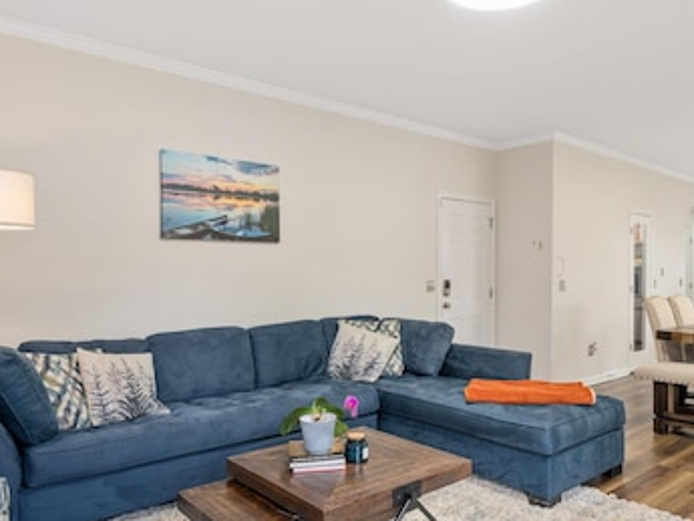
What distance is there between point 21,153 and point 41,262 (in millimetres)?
607

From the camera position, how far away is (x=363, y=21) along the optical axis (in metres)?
3.07

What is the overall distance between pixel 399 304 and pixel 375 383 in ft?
4.23

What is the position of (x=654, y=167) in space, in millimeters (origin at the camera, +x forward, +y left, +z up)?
(6556, -3832, 1147)

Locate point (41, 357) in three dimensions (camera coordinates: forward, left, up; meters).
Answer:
(3.03, 1.50, -0.49)

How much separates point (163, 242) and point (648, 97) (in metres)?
3.65

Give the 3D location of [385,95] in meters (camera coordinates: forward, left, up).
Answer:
(4.35, -0.32, 1.27)

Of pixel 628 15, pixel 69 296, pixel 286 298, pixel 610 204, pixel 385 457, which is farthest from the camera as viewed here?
pixel 610 204

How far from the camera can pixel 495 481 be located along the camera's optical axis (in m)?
3.00

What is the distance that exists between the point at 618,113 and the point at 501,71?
1496 millimetres

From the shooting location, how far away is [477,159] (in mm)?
5660

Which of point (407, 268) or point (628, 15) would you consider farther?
point (407, 268)

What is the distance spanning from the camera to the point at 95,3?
3.05 m

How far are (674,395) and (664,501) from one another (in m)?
1.51

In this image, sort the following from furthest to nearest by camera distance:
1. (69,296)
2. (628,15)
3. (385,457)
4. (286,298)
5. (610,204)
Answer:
(610,204) → (286,298) → (69,296) → (628,15) → (385,457)

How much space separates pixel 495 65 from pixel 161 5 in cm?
198

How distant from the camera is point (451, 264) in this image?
5.42 m

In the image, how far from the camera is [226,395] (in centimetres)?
360

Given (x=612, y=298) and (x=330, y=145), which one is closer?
(x=330, y=145)

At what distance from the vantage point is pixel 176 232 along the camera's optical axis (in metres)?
3.88

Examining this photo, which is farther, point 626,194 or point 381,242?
point 626,194

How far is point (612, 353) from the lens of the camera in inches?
237

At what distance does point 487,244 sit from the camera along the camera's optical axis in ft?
18.8
